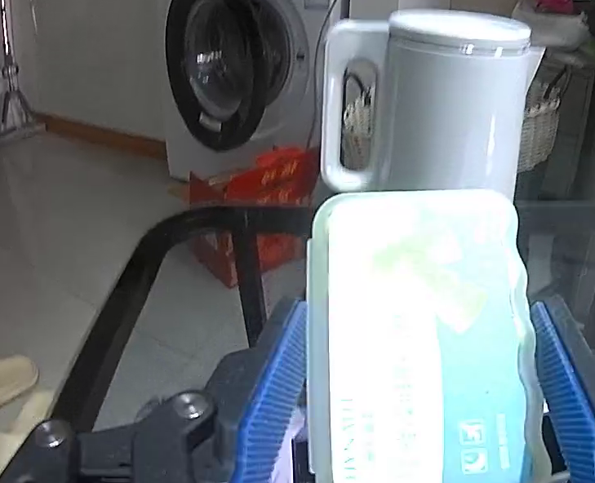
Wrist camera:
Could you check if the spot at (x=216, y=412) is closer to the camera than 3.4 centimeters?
no
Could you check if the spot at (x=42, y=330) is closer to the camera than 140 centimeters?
yes
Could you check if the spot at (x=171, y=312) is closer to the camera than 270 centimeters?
yes
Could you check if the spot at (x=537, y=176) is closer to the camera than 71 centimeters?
no
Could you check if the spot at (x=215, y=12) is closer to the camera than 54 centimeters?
no
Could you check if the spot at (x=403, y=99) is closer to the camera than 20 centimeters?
no
